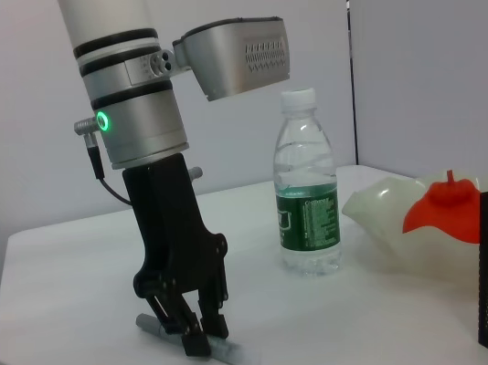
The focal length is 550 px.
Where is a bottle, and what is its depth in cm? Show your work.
Pixel: (304, 171)
Edges: (296, 91), (314, 274)
Apparent size = sqrt((314 - 296)^2 + (274 - 91)^2) = 184 px
Real size ≈ 17.5 cm
Distance from the camera = focal length * real size / apparent size = 550 * 17.5 / 184 = 52.3 cm
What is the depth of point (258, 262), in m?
0.596
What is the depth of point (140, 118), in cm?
35.0
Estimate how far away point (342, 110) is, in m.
0.961
